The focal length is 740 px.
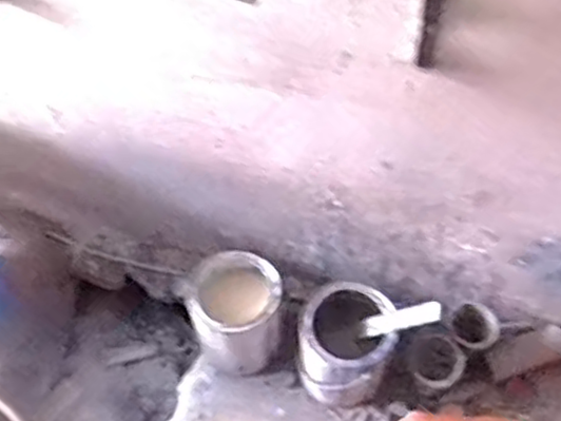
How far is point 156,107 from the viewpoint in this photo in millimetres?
1228

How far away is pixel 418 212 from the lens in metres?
1.261

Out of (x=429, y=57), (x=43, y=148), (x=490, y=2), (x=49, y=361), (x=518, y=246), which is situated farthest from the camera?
(x=49, y=361)

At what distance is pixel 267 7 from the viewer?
0.986 m

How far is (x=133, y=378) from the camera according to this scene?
1708mm

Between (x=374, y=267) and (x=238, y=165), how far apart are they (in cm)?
35.5

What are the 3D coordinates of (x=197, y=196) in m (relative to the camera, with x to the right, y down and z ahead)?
(-0.156, -0.026, 1.406)

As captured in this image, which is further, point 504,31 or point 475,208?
point 475,208

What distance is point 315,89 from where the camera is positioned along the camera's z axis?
108.8 cm

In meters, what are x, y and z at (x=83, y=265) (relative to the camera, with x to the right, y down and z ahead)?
(-0.420, 0.117, 1.601)

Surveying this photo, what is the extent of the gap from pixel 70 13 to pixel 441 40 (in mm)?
545

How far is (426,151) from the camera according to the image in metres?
1.133

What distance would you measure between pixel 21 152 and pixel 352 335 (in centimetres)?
73.4

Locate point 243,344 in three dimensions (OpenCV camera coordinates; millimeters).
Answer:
(-65, 233, 1296)

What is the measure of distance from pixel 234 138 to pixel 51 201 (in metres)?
0.544

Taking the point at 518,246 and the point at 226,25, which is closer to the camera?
the point at 226,25

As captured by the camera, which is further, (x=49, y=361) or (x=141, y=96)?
(x=49, y=361)

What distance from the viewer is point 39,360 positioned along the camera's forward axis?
1.597 meters

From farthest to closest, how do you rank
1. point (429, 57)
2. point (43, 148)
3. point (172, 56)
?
point (43, 148) → point (172, 56) → point (429, 57)

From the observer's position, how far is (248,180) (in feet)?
4.304

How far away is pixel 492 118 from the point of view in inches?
40.59

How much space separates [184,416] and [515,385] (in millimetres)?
629

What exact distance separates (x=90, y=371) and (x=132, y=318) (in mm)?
171
